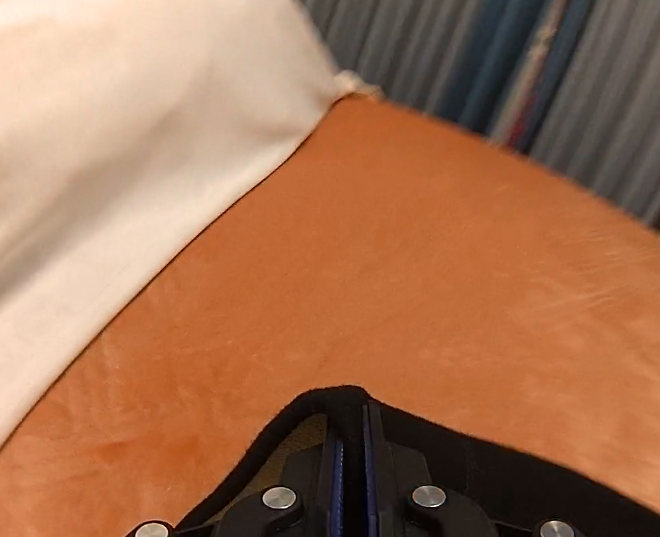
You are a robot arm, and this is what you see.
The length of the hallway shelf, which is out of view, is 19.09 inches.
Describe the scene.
A soft-looking orange surface fills most of the view, with white fabric lying across the left side. Grey and blue vertical folds or ridges are visible in the blurry background. Part of a black gripper with silver round fasteners shows at the bottom.
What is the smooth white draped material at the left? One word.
Fabric
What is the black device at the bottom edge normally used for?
It is normally used for gripping and picking up objects.
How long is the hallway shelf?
The hallway shelf is 19.09 inches long.
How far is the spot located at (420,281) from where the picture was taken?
53.9 centimetres.
